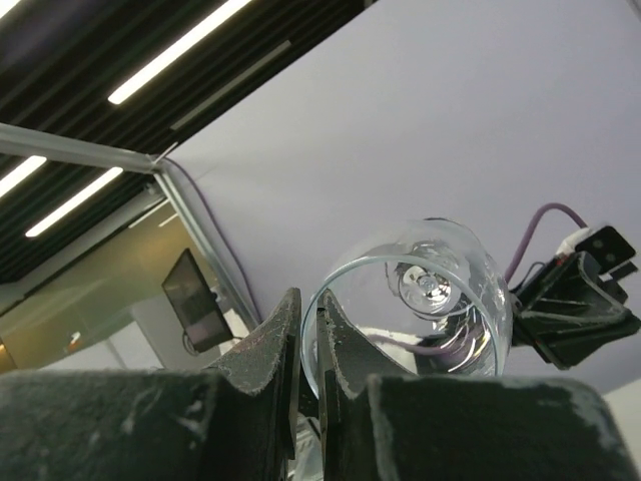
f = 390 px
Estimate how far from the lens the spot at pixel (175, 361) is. 109.0 in
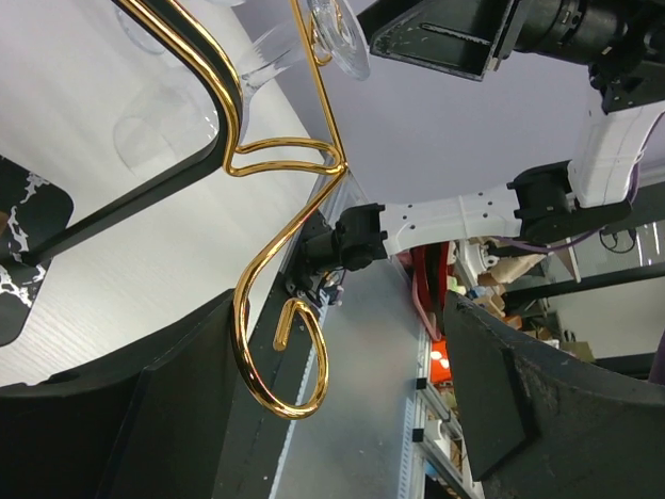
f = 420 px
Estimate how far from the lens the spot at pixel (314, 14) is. 9.3 in
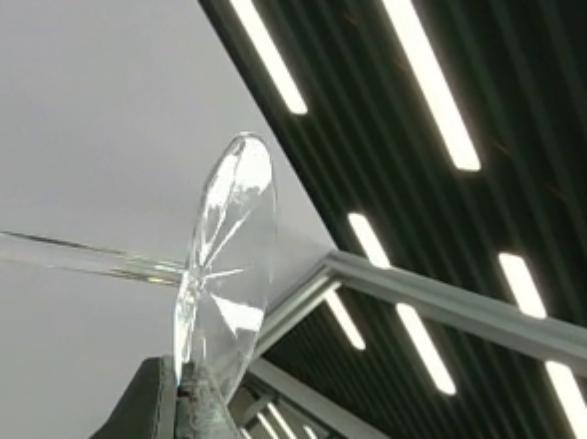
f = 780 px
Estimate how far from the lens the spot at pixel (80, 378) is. 35.5 in
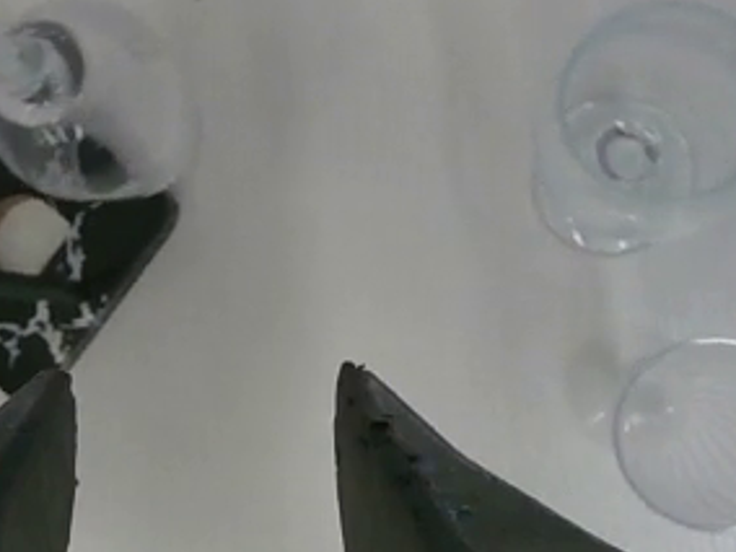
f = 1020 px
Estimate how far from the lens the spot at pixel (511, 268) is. 20.2 in
